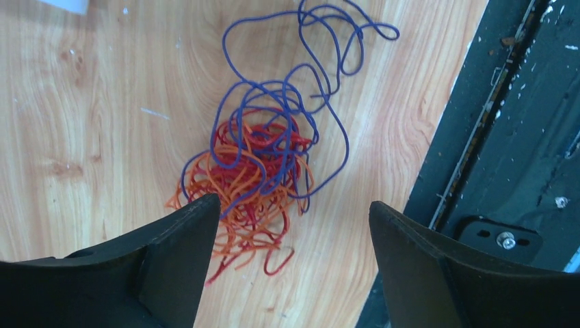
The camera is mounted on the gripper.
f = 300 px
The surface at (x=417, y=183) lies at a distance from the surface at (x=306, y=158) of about 9.7 centimeters.
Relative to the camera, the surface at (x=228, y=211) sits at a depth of 21.5 centimeters.
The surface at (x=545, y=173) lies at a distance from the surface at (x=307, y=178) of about 18.7 centimeters.
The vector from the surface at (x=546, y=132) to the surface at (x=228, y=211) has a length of 24.6 centimeters.
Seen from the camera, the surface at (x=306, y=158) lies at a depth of 23.2 centimeters.
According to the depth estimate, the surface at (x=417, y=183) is 24.6 centimeters from the camera.
